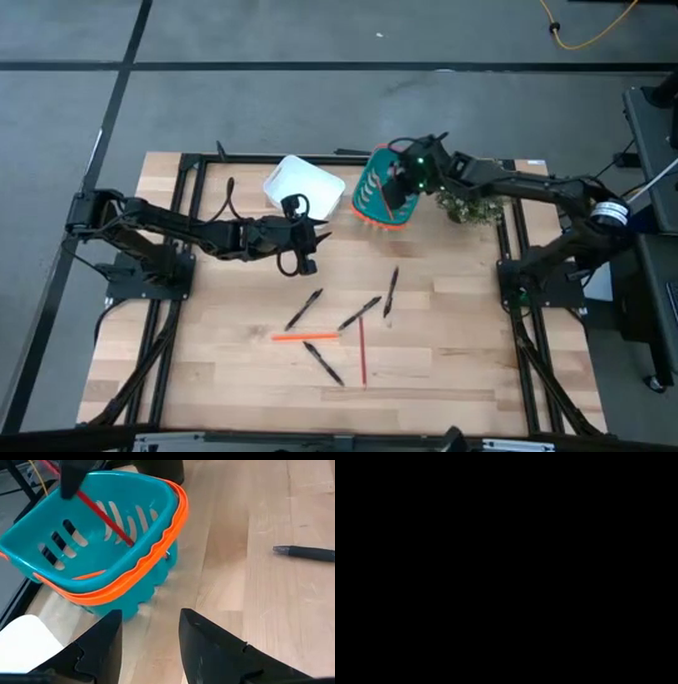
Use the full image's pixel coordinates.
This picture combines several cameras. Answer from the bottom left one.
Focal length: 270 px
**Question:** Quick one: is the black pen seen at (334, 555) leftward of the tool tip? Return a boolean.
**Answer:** False

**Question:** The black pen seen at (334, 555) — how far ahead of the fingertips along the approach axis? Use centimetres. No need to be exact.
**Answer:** The black pen seen at (334, 555): 15 centimetres.

